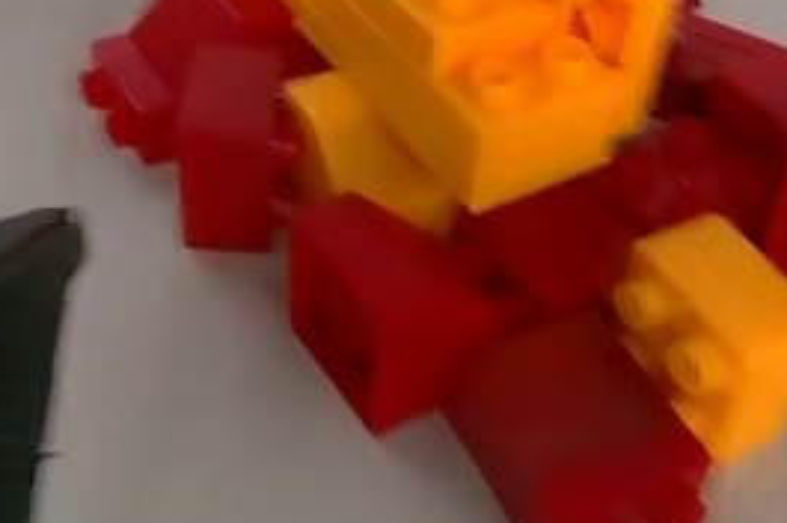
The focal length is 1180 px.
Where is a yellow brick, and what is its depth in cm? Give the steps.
Position in the image: (717, 322)
Endpoints: (663, 375), (786, 276)
Apparent span = √((786 − 663)² + (375 − 276)²) = 158 px
Real span ≈ 2.7 cm
Depth = focal length × real span / apparent span = 1180 × 2.7 / 158 = 20.2 cm
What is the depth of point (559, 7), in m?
0.21
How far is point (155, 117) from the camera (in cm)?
25.3
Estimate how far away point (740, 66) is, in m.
0.25
